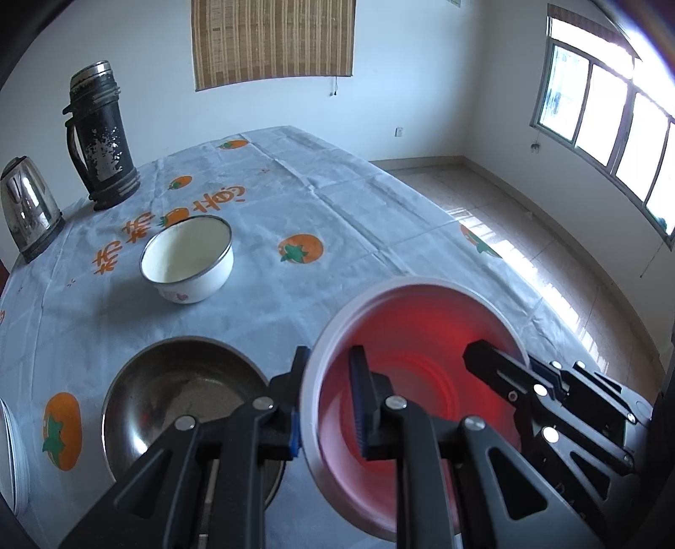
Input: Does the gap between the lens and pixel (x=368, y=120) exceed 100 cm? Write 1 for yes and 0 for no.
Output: 1
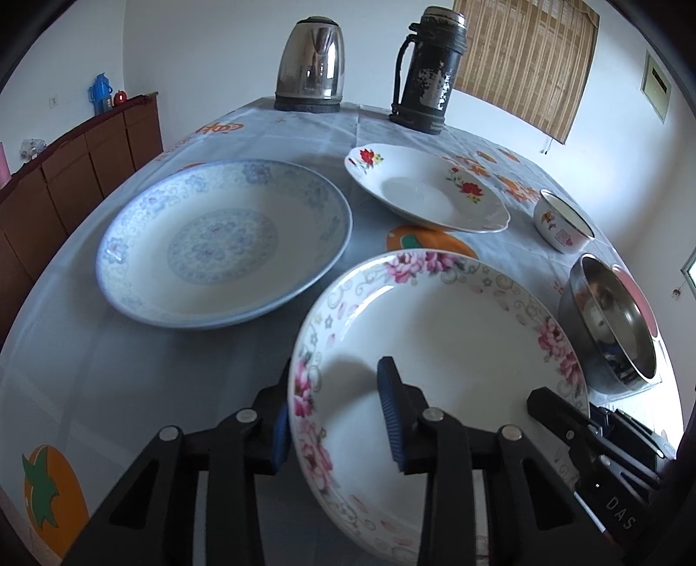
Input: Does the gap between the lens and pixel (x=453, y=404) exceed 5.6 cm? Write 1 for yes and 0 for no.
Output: 1
